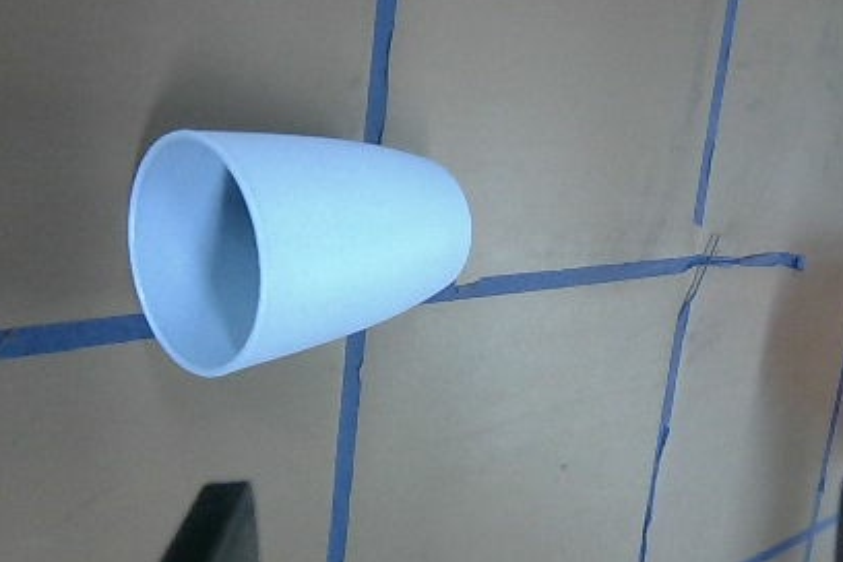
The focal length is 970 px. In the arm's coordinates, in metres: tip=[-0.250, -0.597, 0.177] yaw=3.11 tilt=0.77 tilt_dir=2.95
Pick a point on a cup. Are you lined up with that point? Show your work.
Cup: pixel (300, 253)
Where the gripper would land if lowered vertically: (47, 236)
Error right in the image ≈ 0.048 m
Error up in the image ≈ 0.000 m
Image right, in the arm's axes = (cos(yaw), sin(yaw)) = (cos(3.11), sin(3.11)) = (-1.000, 0.032)
Image up, in the arm's axes = (-sin(yaw), cos(yaw)) = (-0.032, -1.000)
Move = error right × image right + error up × image up = 0.048 × (-1.000, 0.032) + 0.000 × (-0.032, -1.000) = (-0.048, 0.002) m
Goal = tip + move = (-0.250, -0.597) + (-0.048, 0.002) = (-0.298, -0.595) m
Distance to move = √((-0.048)² + 0.002²) = 0.048 m
Lined up (within 0.02 m)? 0.048 ≥ 0.02, so no
